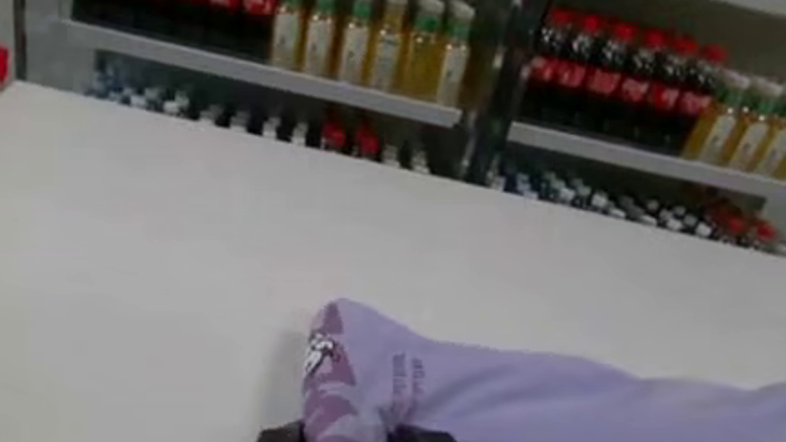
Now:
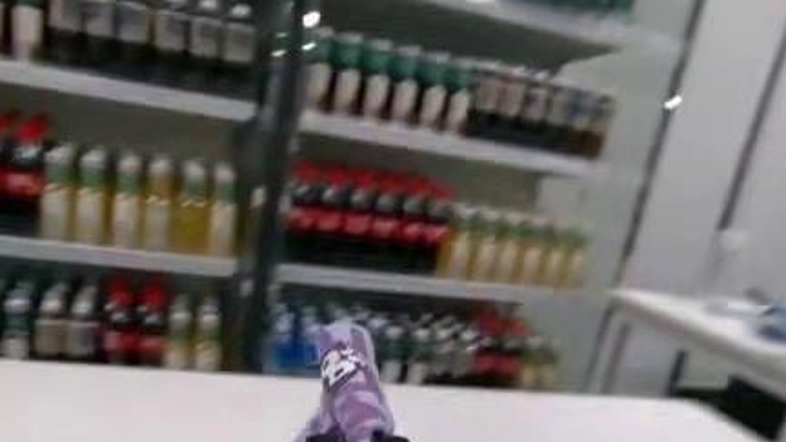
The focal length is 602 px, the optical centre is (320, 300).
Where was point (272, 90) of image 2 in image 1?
out of view
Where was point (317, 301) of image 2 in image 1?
[533, 169]
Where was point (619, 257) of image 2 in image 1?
out of view
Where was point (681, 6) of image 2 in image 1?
out of view
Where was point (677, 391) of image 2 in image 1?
out of view
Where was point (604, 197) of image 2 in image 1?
out of view
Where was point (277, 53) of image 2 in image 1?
out of view
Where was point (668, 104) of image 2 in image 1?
out of view
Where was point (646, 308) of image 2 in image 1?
out of view
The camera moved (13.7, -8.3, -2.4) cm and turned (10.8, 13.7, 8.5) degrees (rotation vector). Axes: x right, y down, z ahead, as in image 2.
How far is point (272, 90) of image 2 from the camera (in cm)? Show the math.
In image 1: out of view, so can't triangulate
Estimated depth ≈ 125.0 cm
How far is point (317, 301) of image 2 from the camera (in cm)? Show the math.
In image 1: (533, 169)
Lens distortion: small
With the camera's turn undone = (533, 169) rotated by (-10.8, -13.7, -8.5) degrees = (366, 271)
Disparity in x = 366 − 317 = 49 px
Pixels from centre = 366 − 320 = 46 px
Depth = (focal length × move right − pixels from centre × move ahead) / disparity = (602 × 13.7 − 46 × (-2.4)) / 49 = (8247.4 − (-110.4)) / 49 = 8357.8 / 49 = 170.6 cm
